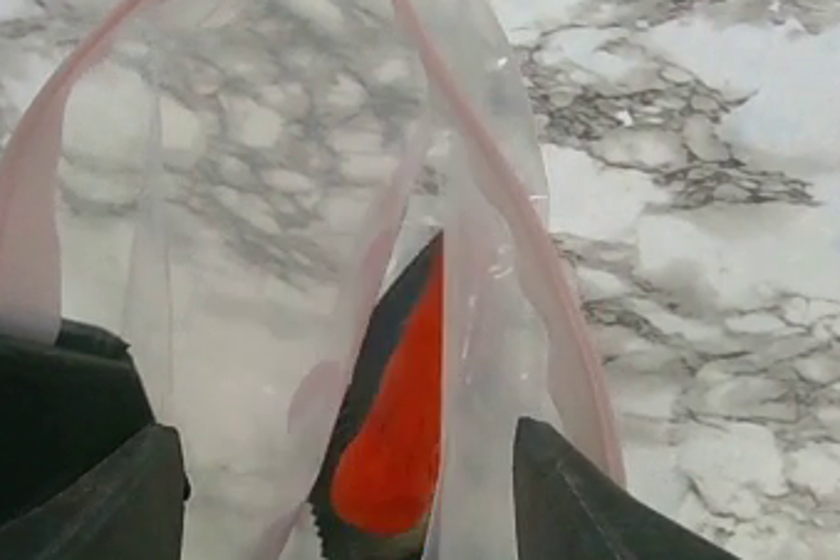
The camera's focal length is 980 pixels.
Q: How far does the bag at pixel 298,105 sit from the gripper fingertips in cm? Just the number.
A: 34.5
